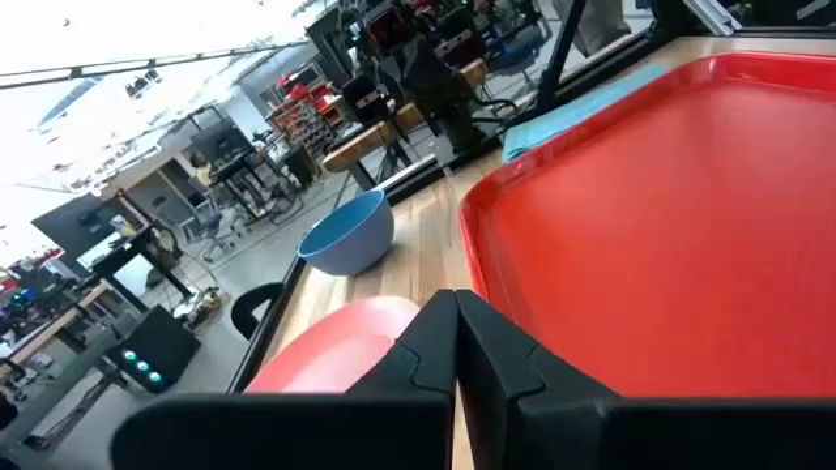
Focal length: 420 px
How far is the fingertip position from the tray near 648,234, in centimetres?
30.0 centimetres away.
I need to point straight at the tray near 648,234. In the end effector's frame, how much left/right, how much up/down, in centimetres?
Shift 17.8 centimetres to the right and 6.1 centimetres down.
